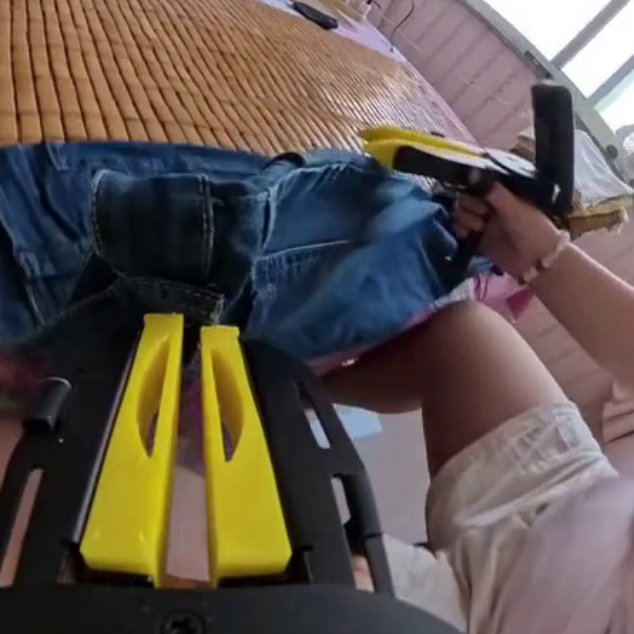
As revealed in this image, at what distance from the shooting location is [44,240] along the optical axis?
261 millimetres

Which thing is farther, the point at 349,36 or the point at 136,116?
the point at 349,36

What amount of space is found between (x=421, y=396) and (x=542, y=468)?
0.224 m

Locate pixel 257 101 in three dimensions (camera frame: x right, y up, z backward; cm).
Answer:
(-8.1, 34.8, -59.5)

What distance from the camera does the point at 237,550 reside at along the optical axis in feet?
0.203

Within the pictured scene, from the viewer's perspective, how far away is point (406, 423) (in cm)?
130.3

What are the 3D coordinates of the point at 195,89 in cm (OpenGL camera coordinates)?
(-15.9, 33.5, -51.3)

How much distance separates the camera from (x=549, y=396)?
46.3 centimetres

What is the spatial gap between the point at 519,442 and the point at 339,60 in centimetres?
99.2

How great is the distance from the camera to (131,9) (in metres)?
0.540

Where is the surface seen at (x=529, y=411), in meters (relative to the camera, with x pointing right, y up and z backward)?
(0.252, -0.105, -0.442)

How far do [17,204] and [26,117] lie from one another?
0.135m

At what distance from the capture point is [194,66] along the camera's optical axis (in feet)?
1.792

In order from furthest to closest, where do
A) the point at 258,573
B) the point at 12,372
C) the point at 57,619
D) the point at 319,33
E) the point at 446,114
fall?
the point at 446,114 → the point at 319,33 → the point at 12,372 → the point at 258,573 → the point at 57,619

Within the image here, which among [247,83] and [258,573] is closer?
[258,573]

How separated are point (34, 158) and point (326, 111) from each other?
57.8 cm

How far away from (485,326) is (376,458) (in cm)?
73.0

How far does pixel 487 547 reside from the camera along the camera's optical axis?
1.046 feet

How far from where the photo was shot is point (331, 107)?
2.465 ft

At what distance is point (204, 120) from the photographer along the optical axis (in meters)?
0.486

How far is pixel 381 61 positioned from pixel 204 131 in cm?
104.9

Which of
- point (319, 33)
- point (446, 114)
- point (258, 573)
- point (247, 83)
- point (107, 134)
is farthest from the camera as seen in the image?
point (446, 114)

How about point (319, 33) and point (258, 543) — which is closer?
point (258, 543)
